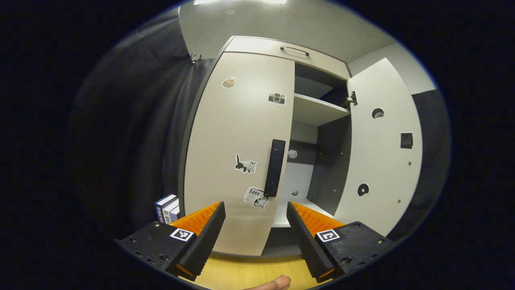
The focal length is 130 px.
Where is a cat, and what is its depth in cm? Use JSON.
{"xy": [246, 166], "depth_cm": 30.0}
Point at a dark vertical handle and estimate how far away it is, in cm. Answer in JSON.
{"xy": [278, 143], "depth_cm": 27.5}
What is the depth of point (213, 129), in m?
0.296
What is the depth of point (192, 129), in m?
0.290
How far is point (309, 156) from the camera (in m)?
0.626
